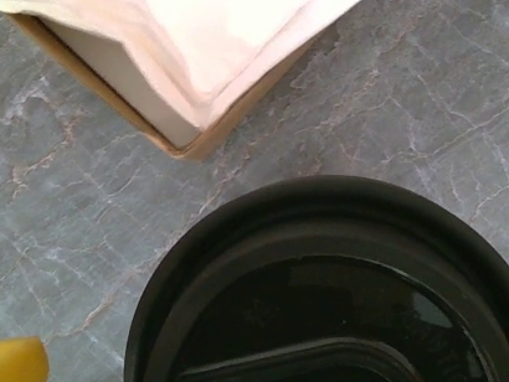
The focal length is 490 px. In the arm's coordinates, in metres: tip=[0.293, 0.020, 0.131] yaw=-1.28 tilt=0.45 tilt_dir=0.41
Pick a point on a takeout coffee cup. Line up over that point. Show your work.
Takeout coffee cup: at (329, 346)
Where the gripper would land: (287, 353)
Error right in the picture ≈ 0.009 m
Error up in the picture ≈ 0.002 m
Picture right, in the arm's axes = (cos(yaw), sin(yaw)) = (cos(-1.28), sin(-1.28)) = (0.287, -0.958)
Picture up, in the arm's axes = (-sin(yaw), cos(yaw)) = (0.958, 0.287)
Move = error right · picture right + error up · picture up = 0.009 · (0.287, -0.958) + 0.002 · (0.958, 0.287) = (0.004, -0.008) m
Target = tip + move = (0.293, 0.020) + (0.004, -0.008) = (0.297, 0.012) m
Length of the move = √(0.004² + (-0.008)²) = 0.009 m
Lined up already (within 0.02 m)? 0.009 < 0.02, so yes
